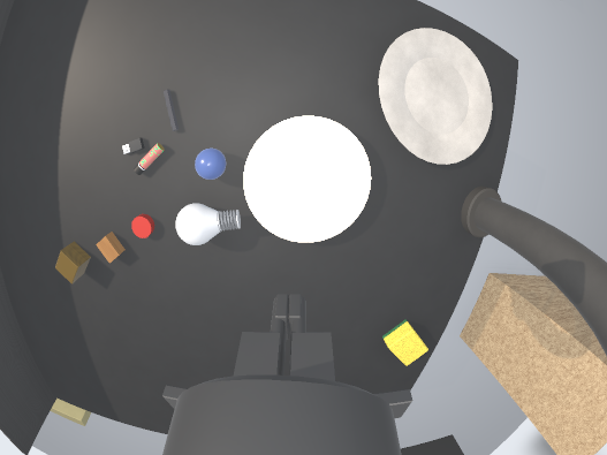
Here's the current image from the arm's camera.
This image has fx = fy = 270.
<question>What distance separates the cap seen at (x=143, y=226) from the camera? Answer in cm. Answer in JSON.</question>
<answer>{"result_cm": 34}</answer>
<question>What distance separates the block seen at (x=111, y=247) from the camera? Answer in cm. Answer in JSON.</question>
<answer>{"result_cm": 33}</answer>
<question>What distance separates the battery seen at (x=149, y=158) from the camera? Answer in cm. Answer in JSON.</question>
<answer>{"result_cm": 31}</answer>
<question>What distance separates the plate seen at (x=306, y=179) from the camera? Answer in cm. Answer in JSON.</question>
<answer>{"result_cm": 36}</answer>
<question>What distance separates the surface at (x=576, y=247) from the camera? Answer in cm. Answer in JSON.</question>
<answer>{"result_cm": 19}</answer>
